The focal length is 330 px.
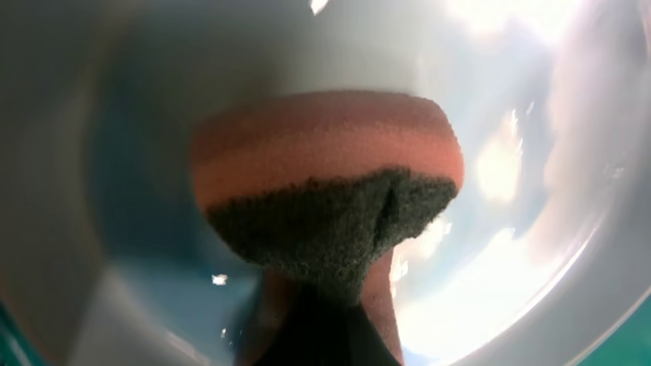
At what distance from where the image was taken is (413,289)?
10.5 centimetres

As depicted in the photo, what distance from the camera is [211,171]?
0.076m

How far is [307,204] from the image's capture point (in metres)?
0.072

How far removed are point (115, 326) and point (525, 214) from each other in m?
0.123

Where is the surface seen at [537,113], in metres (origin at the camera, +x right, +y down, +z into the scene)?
(0.059, -0.020, 0.092)

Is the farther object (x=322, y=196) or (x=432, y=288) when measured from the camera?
(x=432, y=288)

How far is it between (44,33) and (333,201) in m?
0.065

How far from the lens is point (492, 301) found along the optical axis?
0.116 m

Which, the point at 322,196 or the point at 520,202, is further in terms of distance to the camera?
the point at 520,202

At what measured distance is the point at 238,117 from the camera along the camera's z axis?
0.241ft

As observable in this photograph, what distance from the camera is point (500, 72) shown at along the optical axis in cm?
8.4

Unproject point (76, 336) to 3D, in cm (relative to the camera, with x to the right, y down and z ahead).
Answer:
(-6.4, 3.9, 8.3)

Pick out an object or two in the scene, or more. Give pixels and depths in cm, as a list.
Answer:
- pink sponge [326,143]: 7.2 cm

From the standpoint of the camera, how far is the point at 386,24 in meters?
0.073

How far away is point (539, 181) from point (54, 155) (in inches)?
5.02

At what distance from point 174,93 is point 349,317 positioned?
6.2cm

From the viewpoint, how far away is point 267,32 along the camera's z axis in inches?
2.71
